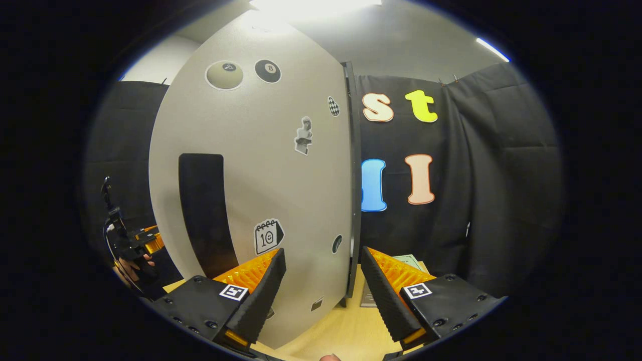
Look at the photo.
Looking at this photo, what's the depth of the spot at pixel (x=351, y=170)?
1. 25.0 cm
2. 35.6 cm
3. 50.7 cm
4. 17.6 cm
2
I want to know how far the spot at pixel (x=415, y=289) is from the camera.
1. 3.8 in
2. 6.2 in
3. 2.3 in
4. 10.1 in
3
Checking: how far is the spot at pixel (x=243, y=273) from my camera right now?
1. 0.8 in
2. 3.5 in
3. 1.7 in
2
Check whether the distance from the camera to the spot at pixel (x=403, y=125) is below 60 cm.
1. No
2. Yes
1
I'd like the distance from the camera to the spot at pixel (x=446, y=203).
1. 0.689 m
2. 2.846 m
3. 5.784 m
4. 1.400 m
1
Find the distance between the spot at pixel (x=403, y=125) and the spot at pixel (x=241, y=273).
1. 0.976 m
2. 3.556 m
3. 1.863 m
1
